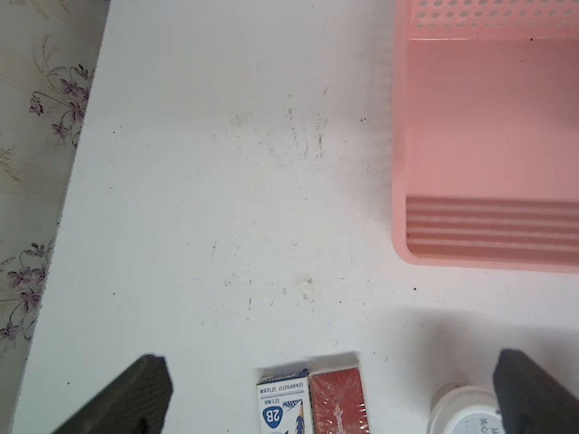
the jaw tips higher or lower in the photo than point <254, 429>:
higher
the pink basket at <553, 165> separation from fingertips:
34.4 cm
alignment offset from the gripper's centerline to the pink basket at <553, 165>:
22.3 cm right / 6.4 cm down
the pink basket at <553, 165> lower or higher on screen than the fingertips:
higher
